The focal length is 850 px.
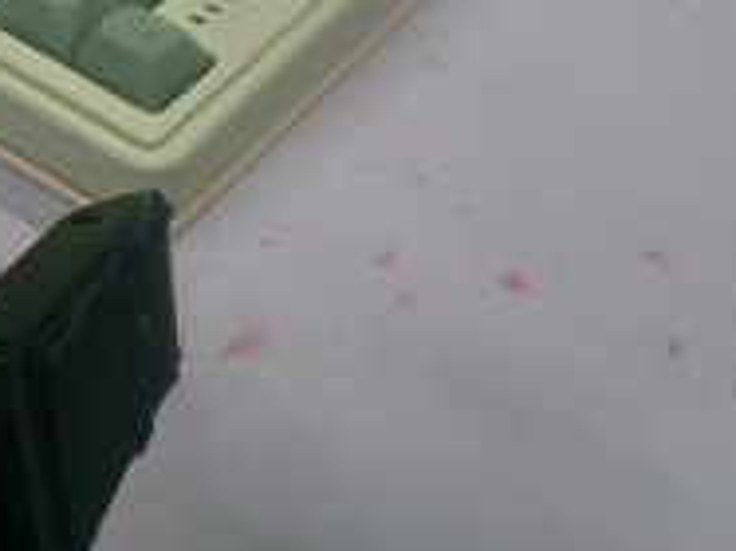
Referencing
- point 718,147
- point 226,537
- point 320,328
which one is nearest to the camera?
point 226,537

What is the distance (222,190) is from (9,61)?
4.5 centimetres

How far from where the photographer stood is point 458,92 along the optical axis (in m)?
0.215

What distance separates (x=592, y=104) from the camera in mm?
227

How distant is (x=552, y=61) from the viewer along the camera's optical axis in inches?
9.26

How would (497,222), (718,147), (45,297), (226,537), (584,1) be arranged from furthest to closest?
(584,1)
(718,147)
(497,222)
(226,537)
(45,297)

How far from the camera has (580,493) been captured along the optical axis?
0.152 m

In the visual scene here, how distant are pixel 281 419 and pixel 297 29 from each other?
3.19 inches

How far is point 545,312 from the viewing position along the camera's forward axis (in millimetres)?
176

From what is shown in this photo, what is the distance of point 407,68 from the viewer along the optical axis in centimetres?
21.6

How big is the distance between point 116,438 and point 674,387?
0.410 feet

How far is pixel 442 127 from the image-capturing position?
0.670ft

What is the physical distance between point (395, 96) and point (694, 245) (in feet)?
0.265

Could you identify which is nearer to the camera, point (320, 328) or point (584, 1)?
point (320, 328)

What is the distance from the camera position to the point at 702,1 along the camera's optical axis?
28.3 centimetres

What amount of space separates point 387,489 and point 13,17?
4.23 inches

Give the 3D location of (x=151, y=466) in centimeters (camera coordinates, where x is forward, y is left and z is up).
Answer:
(13.4, 3.3, -2.9)

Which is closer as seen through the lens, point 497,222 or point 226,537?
point 226,537

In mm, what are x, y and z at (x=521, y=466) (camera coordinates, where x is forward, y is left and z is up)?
(152, -27, -34)

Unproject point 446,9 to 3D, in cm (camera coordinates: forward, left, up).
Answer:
(23.7, -2.3, 7.6)

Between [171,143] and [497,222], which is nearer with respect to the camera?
[171,143]

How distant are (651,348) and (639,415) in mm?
18

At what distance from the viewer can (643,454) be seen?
0.160m
